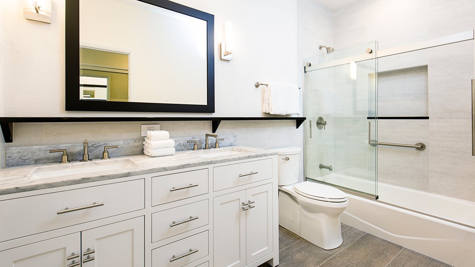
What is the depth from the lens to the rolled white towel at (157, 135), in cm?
147.6
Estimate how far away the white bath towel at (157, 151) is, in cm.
146.8
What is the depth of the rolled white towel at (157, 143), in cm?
146.7
